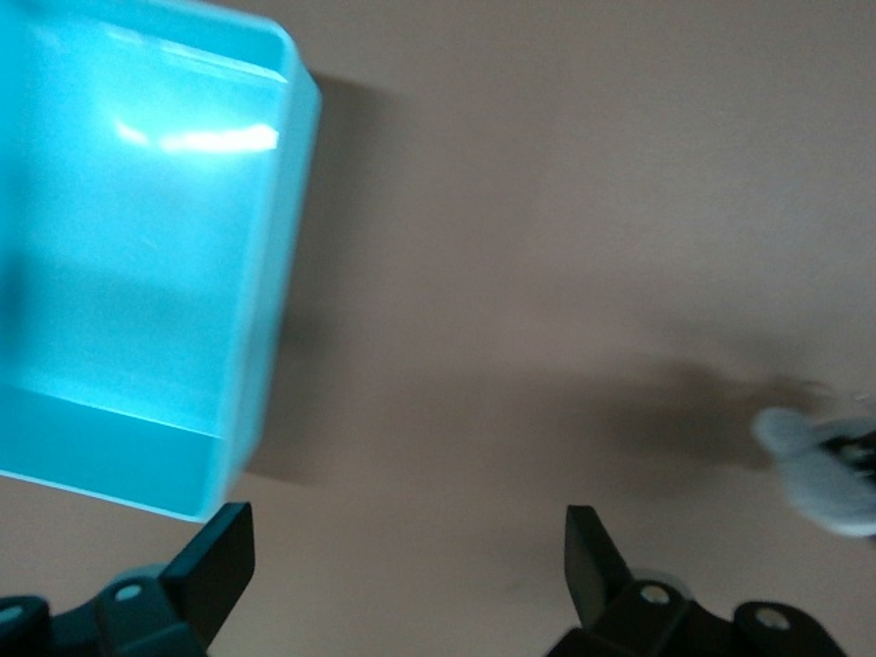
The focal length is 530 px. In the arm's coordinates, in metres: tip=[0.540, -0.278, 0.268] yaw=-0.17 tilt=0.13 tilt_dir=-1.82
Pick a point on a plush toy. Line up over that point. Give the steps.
Plush toy: at (826, 461)
Going straight down, the gripper lands at: (432, 339)
Gap right in the picture: about 0.263 m
Gap up in the picture: about -0.067 m
Picture right, in the arm's axes = (cos(yaw), sin(yaw)) = (cos(-0.17), sin(-0.17)) = (0.986, -0.169)
Picture up, in the arm's axes = (-sin(yaw), cos(yaw)) = (0.169, 0.986)
Move = gap right * picture right + gap up * picture up = 0.263 * (0.986, -0.169) + (-0.067) * (0.169, 0.986) = (0.248, -0.111) m
New position = tip + move = (0.540, -0.278) + (0.248, -0.111) = (0.788, -0.389) m
Length of the move = sqrt(0.248^2 + (-0.111)^2) = 0.272 m
Lined up already (within 0.02 m)? 0.272 >= 0.02, so no
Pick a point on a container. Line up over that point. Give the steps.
Container: at (159, 119)
Going straight down, the gripper lands at: (432, 339)
Gap right in the picture: about -0.202 m
Gap up in the picture: about 0.174 m
Picture right, in the arm's axes = (cos(yaw), sin(yaw)) = (cos(-0.17), sin(-0.17)) = (0.986, -0.169)
Picture up, in the arm's axes = (-sin(yaw), cos(yaw)) = (0.169, 0.986)
Move = gap right * picture right + gap up * picture up = -0.202 * (0.986, -0.169) + 0.174 * (0.169, 0.986) = (-0.170, 0.206) m
New position = tip + move = (0.540, -0.278) + (-0.170, 0.206) = (0.370, -0.072) m
Length of the move = sqrt((-0.170)^2 + 0.206^2) = 0.267 m
Lined up already (within 0.02 m)? 0.267 >= 0.02, so no
